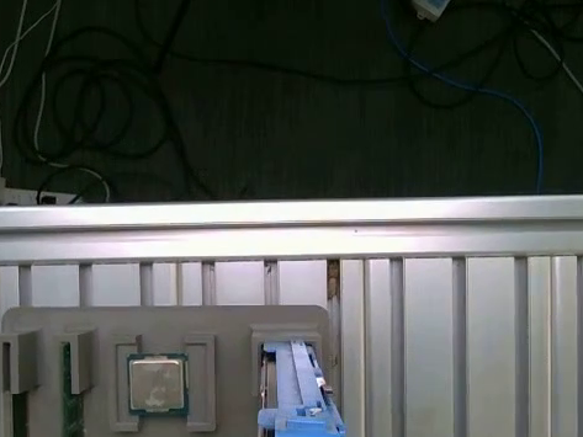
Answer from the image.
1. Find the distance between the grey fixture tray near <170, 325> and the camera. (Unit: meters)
0.304 m.
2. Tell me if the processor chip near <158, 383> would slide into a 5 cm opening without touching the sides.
Yes.
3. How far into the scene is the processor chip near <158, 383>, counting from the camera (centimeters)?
29.4 cm.
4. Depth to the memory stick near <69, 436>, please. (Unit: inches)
11.3 in.
